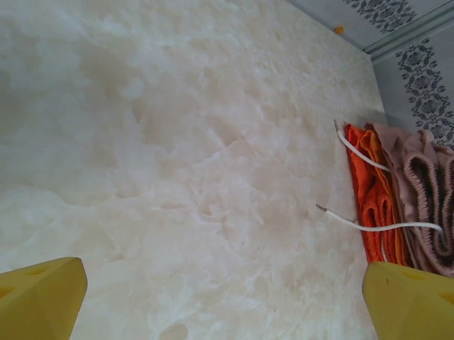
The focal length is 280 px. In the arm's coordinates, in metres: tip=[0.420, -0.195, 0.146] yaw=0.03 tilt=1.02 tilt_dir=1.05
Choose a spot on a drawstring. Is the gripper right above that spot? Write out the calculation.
Drawstring: at (383, 227)
Spot straight below the gripper: (98, 273)
Offset right in the image ≈ 0.370 m
Offset up in the image ≈ 0.068 m
Image right, in the arm's axes = (cos(yaw), sin(yaw)) = (cos(0.03), sin(0.03)) = (1.000, 0.030)
Image up, in the arm's axes = (-sin(yaw), cos(yaw)) = (-0.030, 1.000)
Move = offset right * image right + offset up * image up = 0.370 * (1.000, 0.030) + 0.068 * (-0.030, 1.000) = (0.368, 0.079) m
Goal = tip + move = (0.420, -0.195) + (0.368, 0.079) = (0.788, -0.116) m
Length of the move = sqrt(0.368^2 + 0.079^2) = 0.376 m
Lined up (within 0.02 m)? 0.376 >= 0.02, so no
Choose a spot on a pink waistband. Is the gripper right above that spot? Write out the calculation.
Pink waistband: at (425, 184)
Spot straight below the gripper: (98, 273)
Offset right in the image ≈ 0.391 m
Offset up in the image ≈ 0.123 m
Image right, in the arm's axes = (cos(yaw), sin(yaw)) = (cos(0.03), sin(0.03)) = (1.000, 0.030)
Image up, in the arm's axes = (-sin(yaw), cos(yaw)) = (-0.030, 1.000)
Move = offset right * image right + offset up * image up = 0.391 * (1.000, 0.030) + 0.123 * (-0.030, 1.000) = (0.387, 0.135) m
Goal = tip + move = (0.420, -0.195) + (0.387, 0.135) = (0.807, -0.060) m
Length of the move = sqrt(0.387^2 + 0.135^2) = 0.410 m
Lined up (within 0.02 m)? 0.410 >= 0.02, so no
